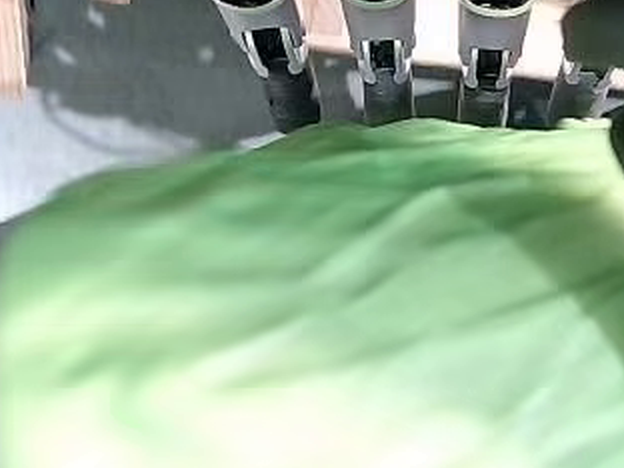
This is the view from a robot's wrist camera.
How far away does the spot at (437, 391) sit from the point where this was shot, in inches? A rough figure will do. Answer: 3 inches
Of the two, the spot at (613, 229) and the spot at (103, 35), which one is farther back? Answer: the spot at (103, 35)
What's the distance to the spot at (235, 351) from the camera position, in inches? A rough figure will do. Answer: 4 inches
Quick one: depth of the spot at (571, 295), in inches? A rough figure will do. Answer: 3 inches
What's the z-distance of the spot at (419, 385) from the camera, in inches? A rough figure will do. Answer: 3 inches
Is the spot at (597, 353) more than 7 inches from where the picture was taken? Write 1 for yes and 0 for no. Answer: 0
